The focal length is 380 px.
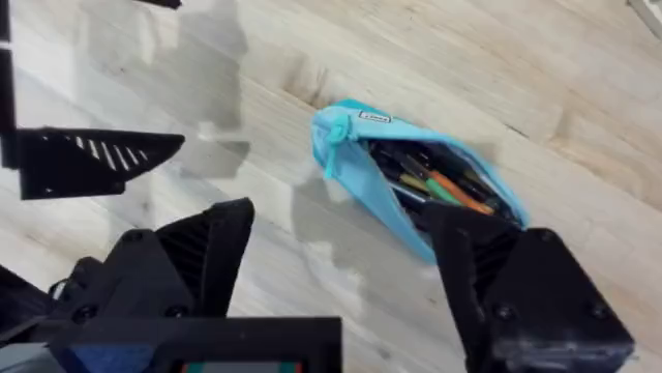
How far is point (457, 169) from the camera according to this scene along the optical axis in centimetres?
38.5

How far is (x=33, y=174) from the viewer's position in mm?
214

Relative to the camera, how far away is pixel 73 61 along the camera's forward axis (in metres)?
0.44

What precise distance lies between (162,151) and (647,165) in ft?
1.55

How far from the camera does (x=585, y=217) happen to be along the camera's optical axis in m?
0.41

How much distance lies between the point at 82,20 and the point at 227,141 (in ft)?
0.73

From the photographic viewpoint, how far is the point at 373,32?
1.370 ft

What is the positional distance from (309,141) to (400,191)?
4.66 inches

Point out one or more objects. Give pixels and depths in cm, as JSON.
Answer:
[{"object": "pouch", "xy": [356, 177], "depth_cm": 36.9}]

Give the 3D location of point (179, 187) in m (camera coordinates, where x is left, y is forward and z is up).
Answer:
(0.182, 0.441, -0.007)

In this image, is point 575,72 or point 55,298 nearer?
point 575,72

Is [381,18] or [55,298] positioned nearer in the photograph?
[381,18]

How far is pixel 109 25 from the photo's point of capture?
1.439ft

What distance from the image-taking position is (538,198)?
1.352 ft

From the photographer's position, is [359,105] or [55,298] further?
[55,298]

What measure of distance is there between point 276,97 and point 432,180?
0.20 meters

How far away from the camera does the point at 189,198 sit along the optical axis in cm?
44.1

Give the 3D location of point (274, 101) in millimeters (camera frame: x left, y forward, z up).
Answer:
(69, 429, 91)
